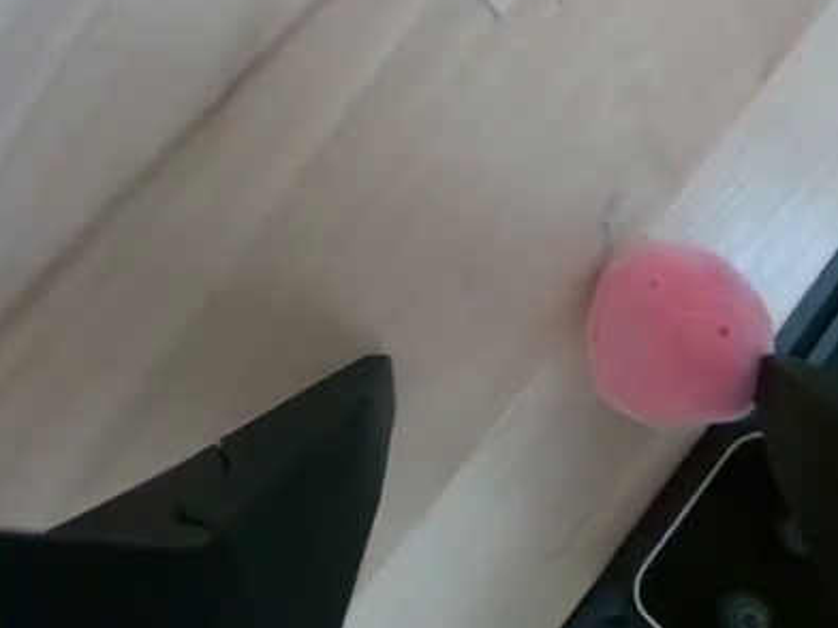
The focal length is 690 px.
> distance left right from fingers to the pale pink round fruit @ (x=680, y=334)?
1.5 cm to the right.
